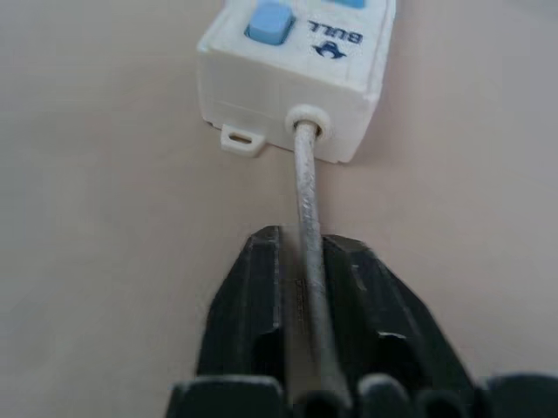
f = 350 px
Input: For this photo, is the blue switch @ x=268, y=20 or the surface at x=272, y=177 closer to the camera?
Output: The blue switch @ x=268, y=20.
